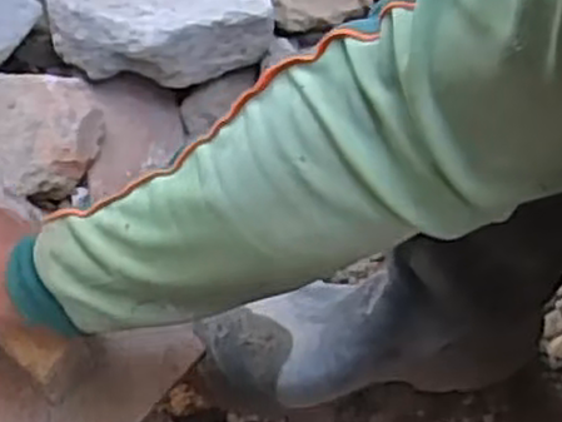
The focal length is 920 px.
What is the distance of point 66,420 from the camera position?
58.8cm

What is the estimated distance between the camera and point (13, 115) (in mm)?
823

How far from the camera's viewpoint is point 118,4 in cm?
83.3

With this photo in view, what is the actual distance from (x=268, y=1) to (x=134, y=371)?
408 mm

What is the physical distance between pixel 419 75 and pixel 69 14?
552 mm

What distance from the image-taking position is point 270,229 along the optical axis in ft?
1.451

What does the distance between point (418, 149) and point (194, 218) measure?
0.123 meters

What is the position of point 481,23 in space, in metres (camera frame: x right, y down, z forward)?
(0.072, -0.068, 0.329)

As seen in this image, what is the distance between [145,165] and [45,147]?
9.9 centimetres

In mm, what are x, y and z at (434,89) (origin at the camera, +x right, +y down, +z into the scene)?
(59, -47, 350)

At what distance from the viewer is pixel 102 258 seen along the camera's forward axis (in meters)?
0.484

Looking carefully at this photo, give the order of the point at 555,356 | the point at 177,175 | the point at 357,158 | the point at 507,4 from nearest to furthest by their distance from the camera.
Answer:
the point at 507,4
the point at 357,158
the point at 177,175
the point at 555,356

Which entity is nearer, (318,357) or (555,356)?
(318,357)

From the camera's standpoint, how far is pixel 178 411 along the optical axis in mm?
716

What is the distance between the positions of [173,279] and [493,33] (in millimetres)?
225

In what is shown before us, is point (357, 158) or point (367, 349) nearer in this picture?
point (357, 158)

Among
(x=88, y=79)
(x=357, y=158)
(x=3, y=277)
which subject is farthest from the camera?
(x=88, y=79)

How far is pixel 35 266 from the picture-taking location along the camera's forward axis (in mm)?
498

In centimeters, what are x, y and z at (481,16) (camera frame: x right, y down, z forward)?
(7.2, -7.0, 32.8)

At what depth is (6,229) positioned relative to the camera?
544 mm

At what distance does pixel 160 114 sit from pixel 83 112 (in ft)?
0.300

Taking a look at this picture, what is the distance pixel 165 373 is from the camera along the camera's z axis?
0.616 meters

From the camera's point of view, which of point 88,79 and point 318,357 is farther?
point 88,79
